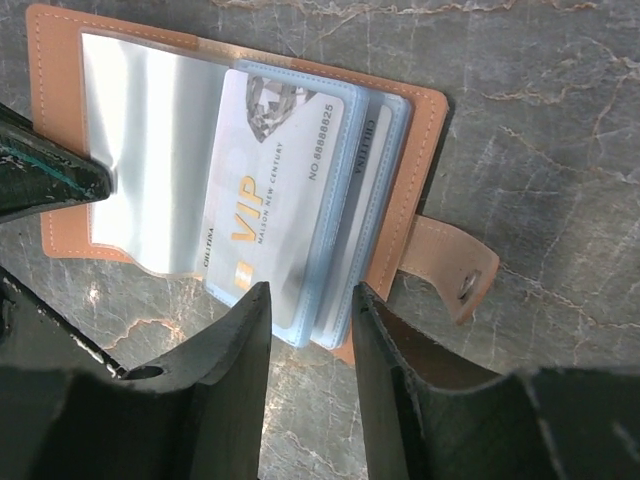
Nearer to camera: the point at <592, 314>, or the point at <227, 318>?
the point at <227, 318>
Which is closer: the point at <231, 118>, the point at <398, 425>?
the point at <398, 425>
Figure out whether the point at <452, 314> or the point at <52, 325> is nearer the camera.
the point at <452, 314>
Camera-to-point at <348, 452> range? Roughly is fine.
about 0.19 m
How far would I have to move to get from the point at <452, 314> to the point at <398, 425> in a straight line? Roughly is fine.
about 0.09 m
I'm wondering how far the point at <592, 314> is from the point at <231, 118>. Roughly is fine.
about 0.14 m
